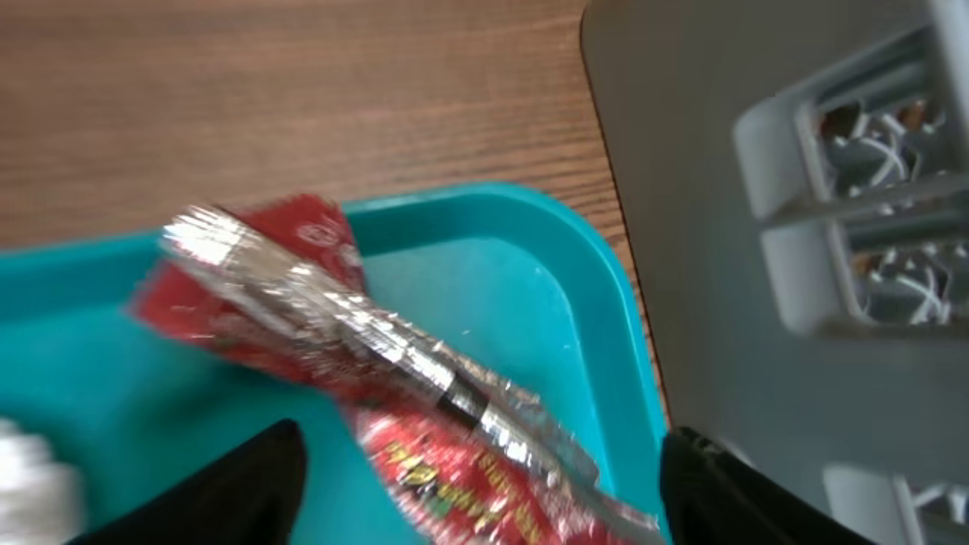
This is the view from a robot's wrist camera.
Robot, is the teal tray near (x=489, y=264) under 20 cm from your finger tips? yes
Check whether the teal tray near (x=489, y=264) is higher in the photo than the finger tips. yes
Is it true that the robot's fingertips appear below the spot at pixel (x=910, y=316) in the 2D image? yes
